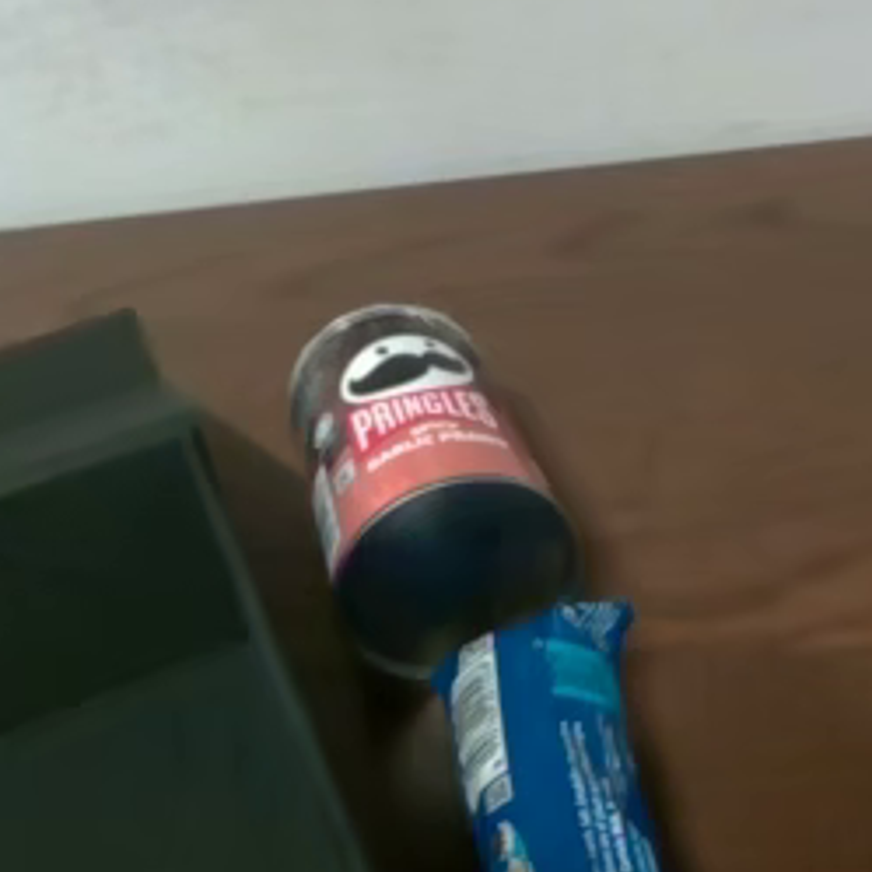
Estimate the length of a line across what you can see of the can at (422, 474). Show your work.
True span ≈ 5.9 cm
Endpoints: (320, 530), (511, 427)
Span in the image = √((511 - 320)² + (530 - 427)²) = 217 px
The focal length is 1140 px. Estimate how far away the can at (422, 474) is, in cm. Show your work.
Depth = focal length · true span / span in the image = 1140 · 5.9 / 217 = 31.0 cm
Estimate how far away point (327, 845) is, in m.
0.28
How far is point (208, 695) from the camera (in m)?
0.33
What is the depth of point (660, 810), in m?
0.28
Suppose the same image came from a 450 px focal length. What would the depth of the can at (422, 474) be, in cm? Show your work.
Depth = focal length · true span / span in the image = 450 · 5.9 / 217 = 12.2 cm
